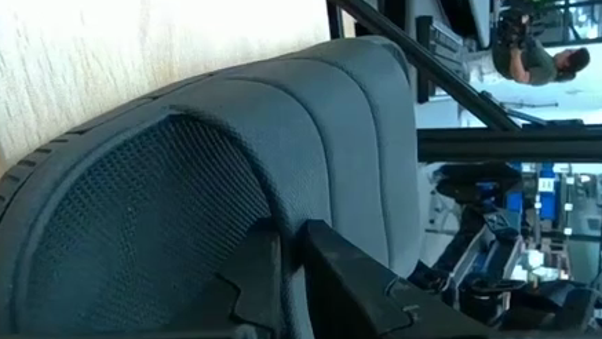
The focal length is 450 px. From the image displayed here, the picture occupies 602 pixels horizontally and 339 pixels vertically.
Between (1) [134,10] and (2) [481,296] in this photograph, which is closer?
(1) [134,10]

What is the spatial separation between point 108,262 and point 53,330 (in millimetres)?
16

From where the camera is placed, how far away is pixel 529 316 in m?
0.635

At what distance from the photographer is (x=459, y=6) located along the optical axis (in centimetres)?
104.7

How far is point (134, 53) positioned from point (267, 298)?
8.2cm

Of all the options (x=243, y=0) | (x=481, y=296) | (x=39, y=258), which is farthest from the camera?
(x=481, y=296)

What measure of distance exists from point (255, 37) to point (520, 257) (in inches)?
29.34

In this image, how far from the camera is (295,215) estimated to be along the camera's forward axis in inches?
4.21

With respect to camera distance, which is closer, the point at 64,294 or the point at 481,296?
the point at 64,294

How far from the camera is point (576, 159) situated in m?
0.531

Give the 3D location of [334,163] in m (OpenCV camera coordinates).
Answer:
(0.009, -0.002, 0.123)

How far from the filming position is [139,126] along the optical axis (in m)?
0.092

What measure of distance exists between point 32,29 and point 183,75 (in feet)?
0.166

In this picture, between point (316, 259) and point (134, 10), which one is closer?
point (316, 259)

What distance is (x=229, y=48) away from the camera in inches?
6.24

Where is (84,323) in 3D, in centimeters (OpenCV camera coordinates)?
(-4.3, 3.1, 8.5)

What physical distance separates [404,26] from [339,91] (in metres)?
0.749

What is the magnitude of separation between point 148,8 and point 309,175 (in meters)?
0.066

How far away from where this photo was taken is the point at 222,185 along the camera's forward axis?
10.3cm

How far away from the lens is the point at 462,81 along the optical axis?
1.817 feet

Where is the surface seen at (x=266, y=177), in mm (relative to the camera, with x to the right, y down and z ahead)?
(-8, 2, 100)

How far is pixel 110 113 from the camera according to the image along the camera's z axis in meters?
0.105

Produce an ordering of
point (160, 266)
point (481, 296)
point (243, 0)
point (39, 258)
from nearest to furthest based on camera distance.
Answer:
point (39, 258) < point (160, 266) < point (243, 0) < point (481, 296)
